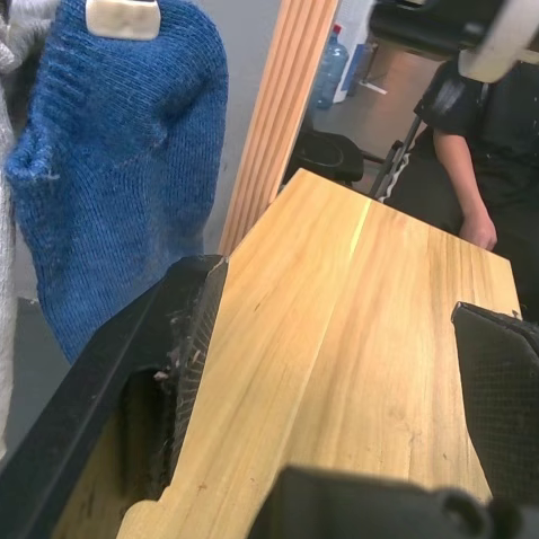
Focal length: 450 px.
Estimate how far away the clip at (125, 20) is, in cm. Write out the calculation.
Actual size ≈ 1.4 cm
Opposite edges: (86, 20), (160, 20)
Size in pixels = 160 - 86 = 74 px
Distance from the camera = focal length * actual size / size in pixels = 450 * 1.4 / 74 = 8.5 cm
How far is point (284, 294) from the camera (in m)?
0.349
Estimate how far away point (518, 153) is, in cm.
96.8
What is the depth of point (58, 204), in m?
0.094
